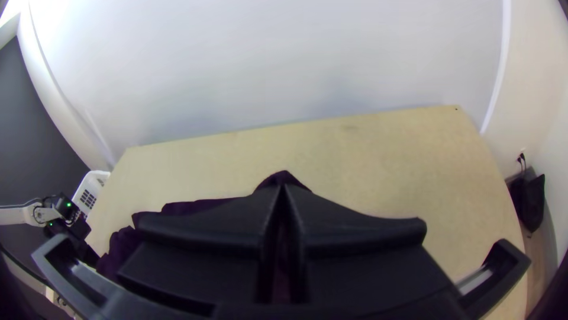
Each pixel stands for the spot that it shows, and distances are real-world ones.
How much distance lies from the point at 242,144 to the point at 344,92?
293 mm

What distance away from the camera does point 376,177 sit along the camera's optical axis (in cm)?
32.6

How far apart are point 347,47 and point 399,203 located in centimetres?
35.4

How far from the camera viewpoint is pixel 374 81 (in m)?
0.476

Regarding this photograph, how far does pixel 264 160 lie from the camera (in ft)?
1.422

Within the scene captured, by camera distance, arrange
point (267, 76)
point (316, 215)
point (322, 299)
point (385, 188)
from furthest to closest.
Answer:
1. point (267, 76)
2. point (385, 188)
3. point (316, 215)
4. point (322, 299)

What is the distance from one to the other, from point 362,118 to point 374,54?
163 mm

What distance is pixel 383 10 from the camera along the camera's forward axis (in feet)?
1.159

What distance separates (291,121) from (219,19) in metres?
0.349

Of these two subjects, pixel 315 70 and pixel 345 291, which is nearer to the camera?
pixel 345 291

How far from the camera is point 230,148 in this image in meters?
0.500

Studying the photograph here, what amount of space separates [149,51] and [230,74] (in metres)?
0.280

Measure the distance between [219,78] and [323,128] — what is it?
0.313 metres

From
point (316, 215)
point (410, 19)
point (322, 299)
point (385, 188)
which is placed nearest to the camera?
point (322, 299)

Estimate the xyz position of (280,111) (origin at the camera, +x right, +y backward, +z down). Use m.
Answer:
(-0.013, -0.583, -0.069)

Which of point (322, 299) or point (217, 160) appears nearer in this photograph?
point (322, 299)

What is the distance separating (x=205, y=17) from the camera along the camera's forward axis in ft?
1.349

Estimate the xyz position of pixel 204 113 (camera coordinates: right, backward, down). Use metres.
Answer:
(-0.260, -0.622, -0.073)

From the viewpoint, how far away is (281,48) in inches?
17.97

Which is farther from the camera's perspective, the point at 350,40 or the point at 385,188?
the point at 350,40

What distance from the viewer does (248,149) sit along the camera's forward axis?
0.476 meters

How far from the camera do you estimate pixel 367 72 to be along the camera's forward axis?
1.519 ft

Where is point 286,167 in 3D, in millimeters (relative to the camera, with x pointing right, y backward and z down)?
(3, -405, 63)
